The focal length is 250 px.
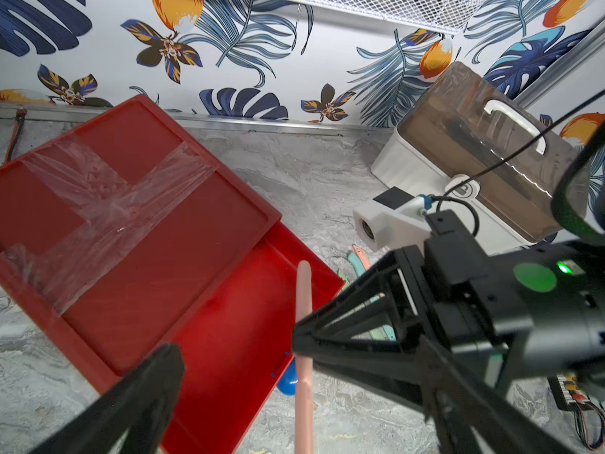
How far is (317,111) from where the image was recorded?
620mm

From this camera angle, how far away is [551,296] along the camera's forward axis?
12.1 cm

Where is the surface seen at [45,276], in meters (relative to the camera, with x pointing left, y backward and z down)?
(0.195, -0.194, 0.035)

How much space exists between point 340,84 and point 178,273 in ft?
1.706

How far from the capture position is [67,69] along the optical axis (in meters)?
0.438

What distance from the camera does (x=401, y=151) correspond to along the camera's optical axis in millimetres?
514

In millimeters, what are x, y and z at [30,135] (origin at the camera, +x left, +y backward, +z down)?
(482, -441, -152)

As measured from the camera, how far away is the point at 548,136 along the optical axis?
1.546 feet

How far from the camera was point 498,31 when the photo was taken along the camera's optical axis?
0.506 metres

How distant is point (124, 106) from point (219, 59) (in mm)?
277

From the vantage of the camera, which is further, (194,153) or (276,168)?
(276,168)

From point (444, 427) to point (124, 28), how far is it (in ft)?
1.920

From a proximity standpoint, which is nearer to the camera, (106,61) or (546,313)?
(546,313)

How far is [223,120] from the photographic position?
56.8 cm

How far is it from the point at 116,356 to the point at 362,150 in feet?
1.968

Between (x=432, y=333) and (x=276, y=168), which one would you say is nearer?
(x=432, y=333)

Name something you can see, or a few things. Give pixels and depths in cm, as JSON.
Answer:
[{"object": "glossy red chest", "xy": [200, 244], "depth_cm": 23.2}]

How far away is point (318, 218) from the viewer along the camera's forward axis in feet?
1.742
